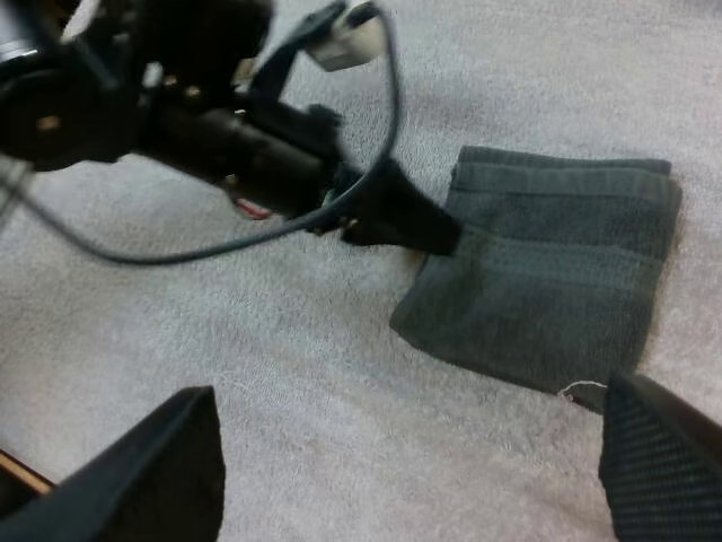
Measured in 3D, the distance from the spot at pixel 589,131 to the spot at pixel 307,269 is 21.9 cm.
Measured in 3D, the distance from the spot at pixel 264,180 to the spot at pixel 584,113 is 24.4 cm.
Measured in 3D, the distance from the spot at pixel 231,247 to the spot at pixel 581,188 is 26.0 cm.
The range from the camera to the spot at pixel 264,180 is 35.5 cm.
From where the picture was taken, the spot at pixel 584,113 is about 47.5 cm away.
